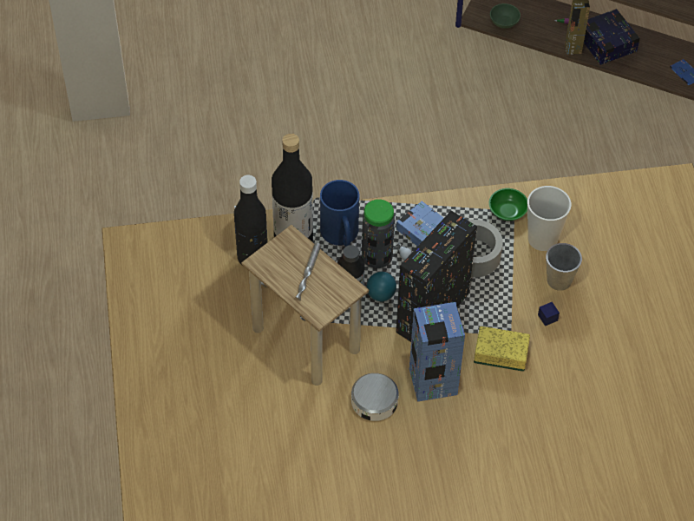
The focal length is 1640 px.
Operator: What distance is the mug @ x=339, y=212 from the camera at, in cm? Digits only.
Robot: 309
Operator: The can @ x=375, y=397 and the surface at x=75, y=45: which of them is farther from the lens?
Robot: surface at x=75, y=45
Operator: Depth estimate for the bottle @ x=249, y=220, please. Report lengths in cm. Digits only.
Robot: 302
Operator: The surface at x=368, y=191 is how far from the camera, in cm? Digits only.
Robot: 444
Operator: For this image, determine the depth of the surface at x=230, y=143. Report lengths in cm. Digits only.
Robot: 454
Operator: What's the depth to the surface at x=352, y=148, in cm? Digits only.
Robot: 453
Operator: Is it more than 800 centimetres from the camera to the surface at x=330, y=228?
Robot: nope
